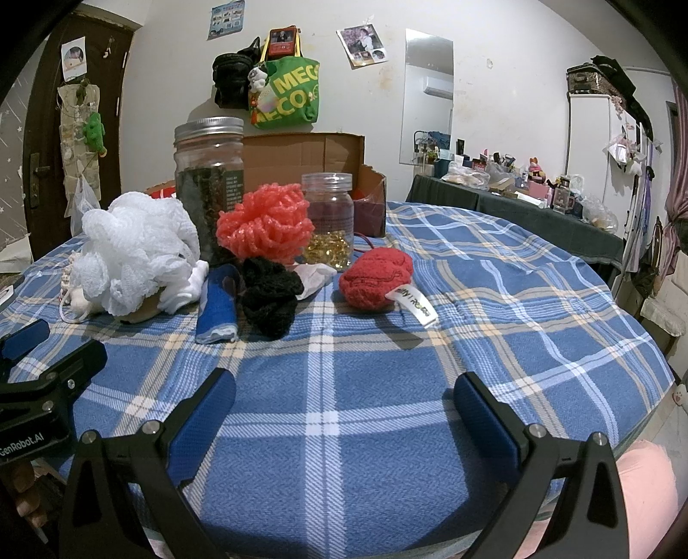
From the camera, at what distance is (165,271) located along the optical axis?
127mm

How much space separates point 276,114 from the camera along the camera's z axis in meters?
0.981

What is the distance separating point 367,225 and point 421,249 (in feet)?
0.220

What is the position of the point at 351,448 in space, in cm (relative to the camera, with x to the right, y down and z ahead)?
(0.2, 5.4, 8.4)

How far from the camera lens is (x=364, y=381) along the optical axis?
0.114 meters

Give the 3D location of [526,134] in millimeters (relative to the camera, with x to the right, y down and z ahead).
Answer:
(1183, -1066, 1161)

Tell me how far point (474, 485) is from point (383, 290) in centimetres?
11.2

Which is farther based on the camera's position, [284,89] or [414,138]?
[414,138]

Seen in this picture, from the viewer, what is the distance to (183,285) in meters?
0.145

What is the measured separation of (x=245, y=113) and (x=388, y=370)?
1.474 metres

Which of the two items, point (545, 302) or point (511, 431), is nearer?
point (511, 431)

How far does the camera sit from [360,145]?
453 millimetres

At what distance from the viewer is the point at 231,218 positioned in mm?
142

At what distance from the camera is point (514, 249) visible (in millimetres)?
321

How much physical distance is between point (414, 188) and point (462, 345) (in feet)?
4.447

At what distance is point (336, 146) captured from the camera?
1.518 ft

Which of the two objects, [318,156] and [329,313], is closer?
[329,313]

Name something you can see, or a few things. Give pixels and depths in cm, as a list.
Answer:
- cardboard box (309,155): 46.9 cm
- black knit (268,296): 12.8 cm
